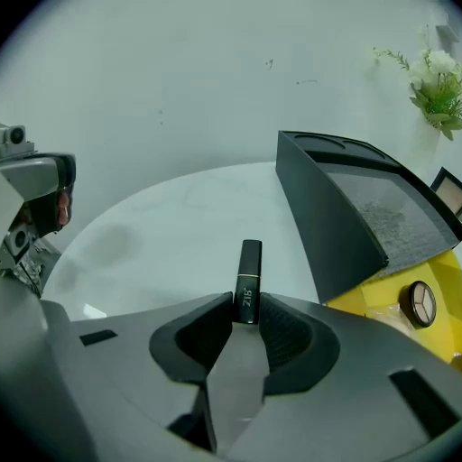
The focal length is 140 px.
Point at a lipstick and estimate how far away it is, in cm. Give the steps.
Location: (248, 281)
Opposite edges: (236, 281), (259, 282)
Size in the image = sqrt((259 - 236)^2 + (282 - 281)^2) = 23 px
Actual size: about 2.1 cm
Depth = focal length * actual size / size in the image = 140 * 2.1 / 23 = 12.8 cm
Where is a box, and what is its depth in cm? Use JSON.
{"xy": [347, 217], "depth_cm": 7.4}
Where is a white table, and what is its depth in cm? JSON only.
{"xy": [158, 225], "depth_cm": 18.3}
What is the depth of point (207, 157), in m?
0.299
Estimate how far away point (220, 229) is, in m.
0.171
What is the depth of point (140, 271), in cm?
13.5
